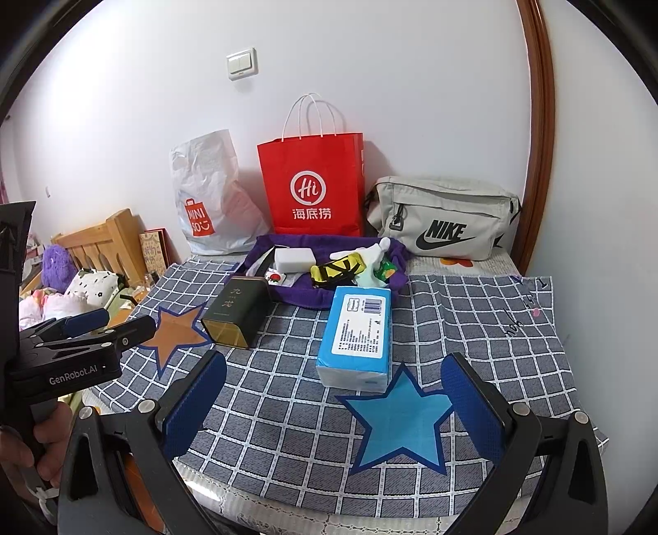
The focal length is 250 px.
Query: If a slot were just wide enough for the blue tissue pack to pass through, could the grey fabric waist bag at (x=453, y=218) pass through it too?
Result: No.
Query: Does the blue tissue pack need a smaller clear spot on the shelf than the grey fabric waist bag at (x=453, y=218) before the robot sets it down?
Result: Yes.
